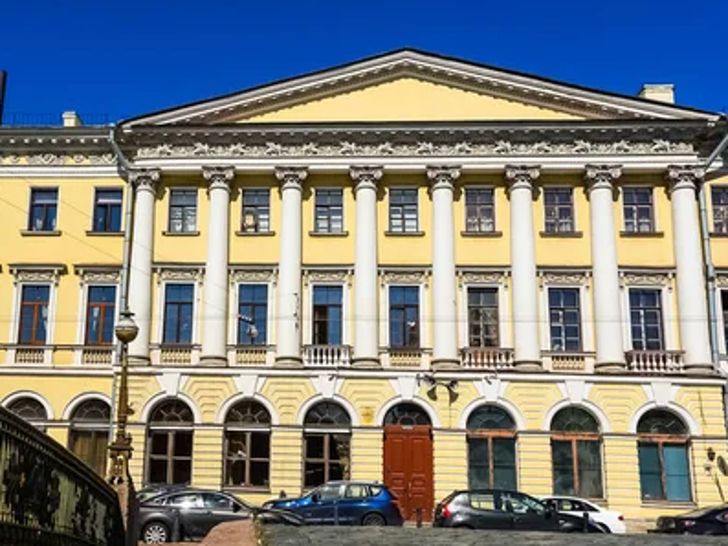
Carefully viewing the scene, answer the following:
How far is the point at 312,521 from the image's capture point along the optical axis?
2090 centimetres

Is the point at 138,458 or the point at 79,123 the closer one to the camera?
the point at 138,458

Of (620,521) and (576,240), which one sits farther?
(576,240)

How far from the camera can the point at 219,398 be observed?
2699cm

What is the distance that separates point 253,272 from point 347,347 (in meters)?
4.38

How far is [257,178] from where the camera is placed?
2964 cm

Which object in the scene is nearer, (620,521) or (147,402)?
(620,521)

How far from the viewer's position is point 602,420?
26.8 meters

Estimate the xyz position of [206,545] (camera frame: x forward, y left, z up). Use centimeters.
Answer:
(706, 142, -245)

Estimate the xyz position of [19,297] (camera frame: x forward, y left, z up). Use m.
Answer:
(28.50, 12.50, -0.89)

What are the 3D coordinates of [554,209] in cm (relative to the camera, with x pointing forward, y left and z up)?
(2943, -691, 229)

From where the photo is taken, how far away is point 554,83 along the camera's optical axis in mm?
29522

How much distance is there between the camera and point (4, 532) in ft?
25.1

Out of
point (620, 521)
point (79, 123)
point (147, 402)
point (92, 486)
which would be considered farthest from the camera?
point (79, 123)

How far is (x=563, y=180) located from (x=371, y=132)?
724 cm

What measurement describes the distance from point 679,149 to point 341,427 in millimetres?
15541

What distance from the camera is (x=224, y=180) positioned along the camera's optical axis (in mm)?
29213

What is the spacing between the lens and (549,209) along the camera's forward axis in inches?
1158

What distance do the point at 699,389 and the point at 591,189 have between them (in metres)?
7.81

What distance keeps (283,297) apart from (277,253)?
1.77 meters

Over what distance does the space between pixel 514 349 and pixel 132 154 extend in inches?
616

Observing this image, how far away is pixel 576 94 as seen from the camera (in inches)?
1161

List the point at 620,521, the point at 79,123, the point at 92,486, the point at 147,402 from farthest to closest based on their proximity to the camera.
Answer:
1. the point at 79,123
2. the point at 147,402
3. the point at 620,521
4. the point at 92,486
